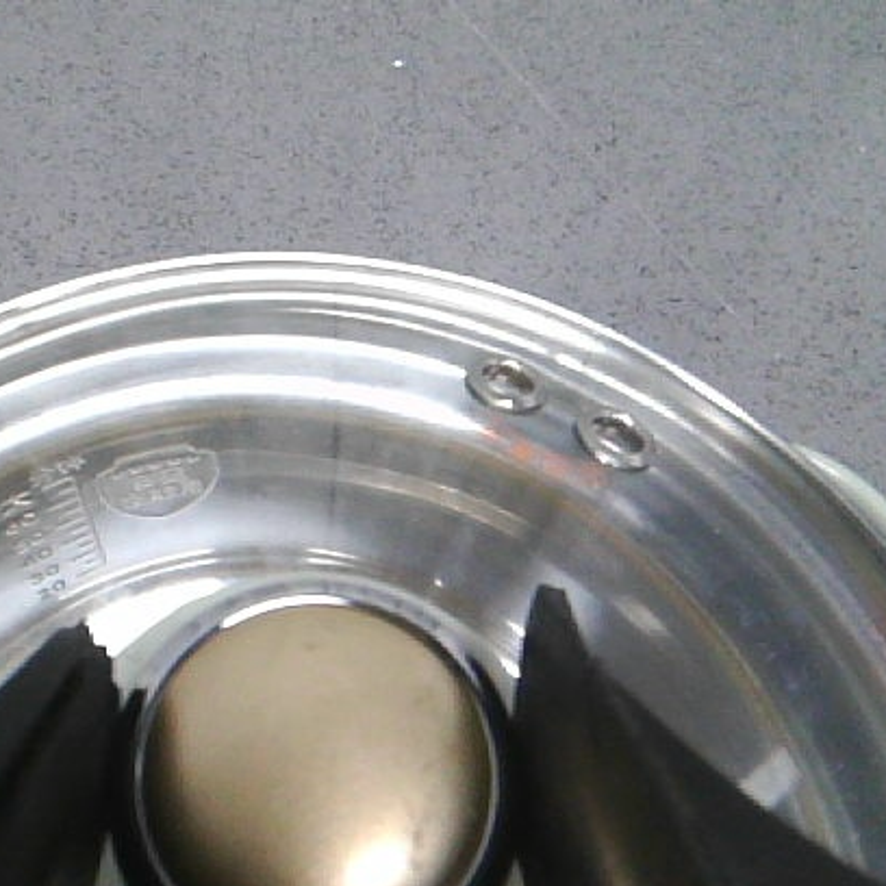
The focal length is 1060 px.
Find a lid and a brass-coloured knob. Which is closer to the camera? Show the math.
Lid: pixel (296, 400), depth: about 16.2 cm
Brass-coloured knob: pixel (318, 785), depth: about 10.5 cm
Comparison: 10.5 < 16.2
Closer: brass-coloured knob
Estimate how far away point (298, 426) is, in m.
0.162
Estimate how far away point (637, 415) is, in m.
0.158
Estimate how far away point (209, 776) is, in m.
0.106
